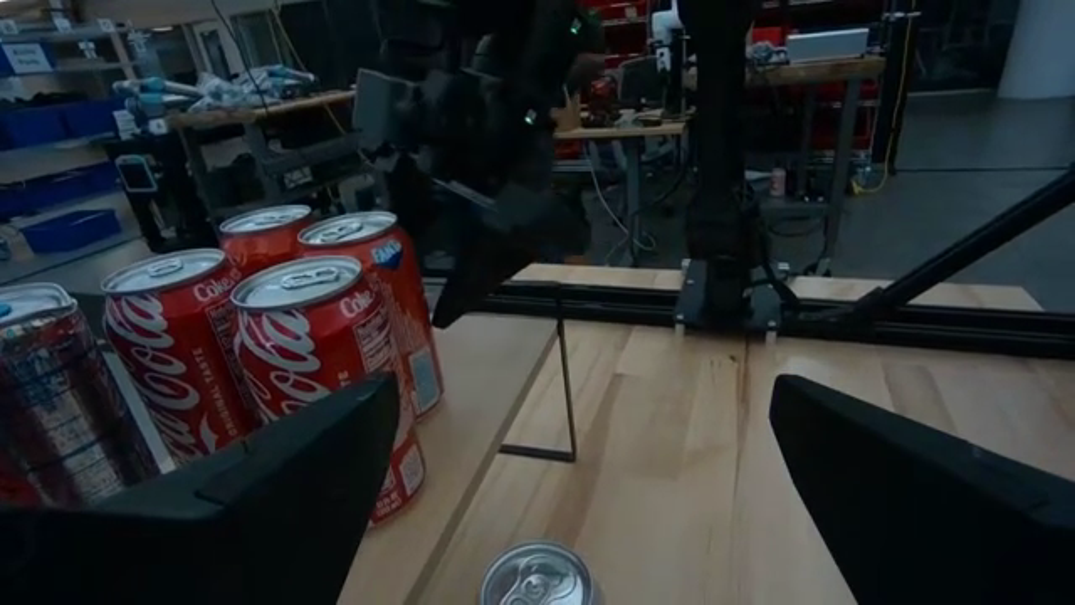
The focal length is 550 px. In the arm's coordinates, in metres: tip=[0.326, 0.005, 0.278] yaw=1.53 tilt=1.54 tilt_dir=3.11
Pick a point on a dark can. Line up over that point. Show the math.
Dark can: pixel (73, 444)
Going straight down, the gripper lands: below the picture
Error right in the picture ≈ -0.206 m
Error up in the picture ≈ 0.087 m
Picture right, in the arm's axes = (cos(yaw), sin(yaw)) = (cos(1.53), sin(1.53)) = (0.041, 0.999)
Picture up, in the arm's axes = (-sin(yaw), cos(yaw)) = (-0.999, 0.041)
Move = error right × picture right + error up × picture up = -0.206 × (0.041, 0.999) + 0.087 × (-0.999, 0.041) = (-0.095, -0.202) m
Goal = tip + move = (0.326, 0.005) + (-0.095, -0.202) = (0.231, -0.197) m
Distance to move = √((-0.095)² + (-0.202)²) = 0.223 m
Lined up to begin with (within 0.02 m)? 0.223 ≥ 0.02, so no
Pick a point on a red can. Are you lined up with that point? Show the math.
Red can: pixel (363, 236)
Going straight down, the gripper lands: below the picture
Error right in the picture ≈ -0.108 m
Error up in the picture ≈ 0.191 m
Picture right, in the arm's axes = (cos(yaw), sin(yaw)) = (cos(1.53), sin(1.53)) = (0.041, 0.999)
Picture up, in the arm's axes = (-sin(yaw), cos(yaw)) = (-0.999, 0.041)
Move = error right × picture right + error up × picture up = -0.108 × (0.041, 0.999) + 0.191 × (-0.999, 0.041) = (-0.195, -0.100) m
Goal = tip + move = (0.326, 0.005) + (-0.195, -0.100) = (0.131, -0.095) m
Distance to move = √((-0.195)² + (-0.100)²) = 0.219 m
Lined up (within 0.02 m)? 0.219 ≥ 0.02, so no
